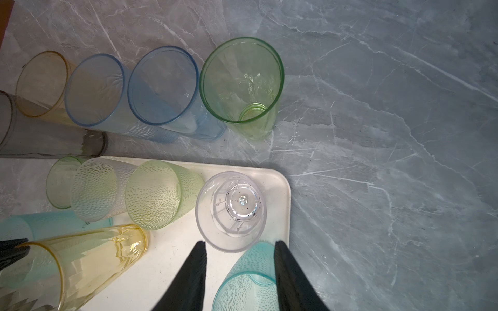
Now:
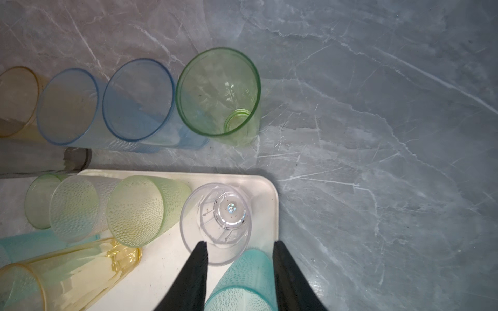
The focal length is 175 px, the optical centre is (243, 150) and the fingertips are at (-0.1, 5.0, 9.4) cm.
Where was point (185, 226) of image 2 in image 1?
[200, 213]
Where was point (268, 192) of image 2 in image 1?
[280, 186]
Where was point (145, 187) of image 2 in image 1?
[161, 174]
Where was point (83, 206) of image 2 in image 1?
[100, 189]
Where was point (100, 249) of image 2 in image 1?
[110, 234]
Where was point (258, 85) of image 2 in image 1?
[281, 76]
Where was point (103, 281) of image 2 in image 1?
[114, 265]
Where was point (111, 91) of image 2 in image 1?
[136, 76]
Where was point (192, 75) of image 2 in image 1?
[215, 63]
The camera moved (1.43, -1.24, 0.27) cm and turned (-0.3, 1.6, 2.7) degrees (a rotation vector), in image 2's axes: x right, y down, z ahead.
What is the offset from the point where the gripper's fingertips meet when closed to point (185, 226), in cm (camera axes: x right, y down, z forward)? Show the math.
Match in image 1: (200, 213)
Lens distortion: small
With the camera's turn undone = (200, 213) rotated by (0.3, -1.6, -2.7) degrees = (198, 214)
Parallax in x = 198 − 185 = 13 px
Pixels from centre = 198 − 243 = -45 px
Depth = (focal length × move right − pixels from centre × move ahead) / parallax = (175 × 1.43 − (-45) × 0.27) / 13 = (250.25 − (-12.15)) / 13 = 262.4 / 13 = 20.2 cm
Right of the camera ≈ -6.6 cm
Down from the camera ≈ 8.3 cm
From the fingertips = (right, down, depth) − fingertips = (-6.6, 8.3, 20.2) − (-0.1, 5.0, 9.4) = (-6.5, 3.3, 10.8) cm
Between the fingers? no
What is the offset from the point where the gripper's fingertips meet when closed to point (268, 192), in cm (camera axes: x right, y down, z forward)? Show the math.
Match in image 1: (280, 186)
Lens distortion: small
With the camera's turn undone = (280, 186) rotated by (0.3, -1.6, -2.7) degrees = (277, 183)
Parallax in x = 277 − 268 = 9 px, too small to triangulate
Depth by eye ≈ 27.4 cm
Right of the camera ≈ 3.9 cm
Down from the camera ≈ 6.2 cm
From the fingertips = (right, down, depth) − fingertips = (3.9, 6.2, 27.4) − (-0.1, 5.0, 9.4) = (4.0, 1.2, 18.0) cm
Between the fingers? no
